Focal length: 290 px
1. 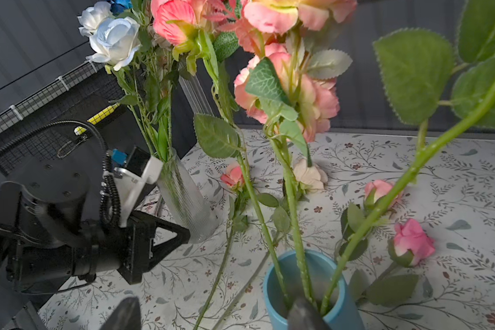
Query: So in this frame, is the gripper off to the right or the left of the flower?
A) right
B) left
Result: A
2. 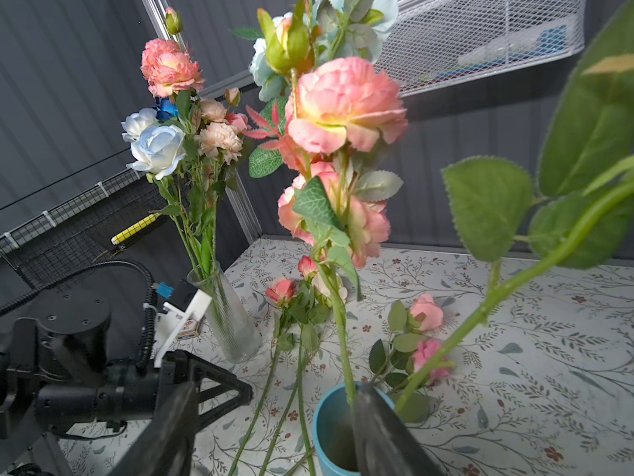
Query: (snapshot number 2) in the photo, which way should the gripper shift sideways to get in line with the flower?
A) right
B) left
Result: B
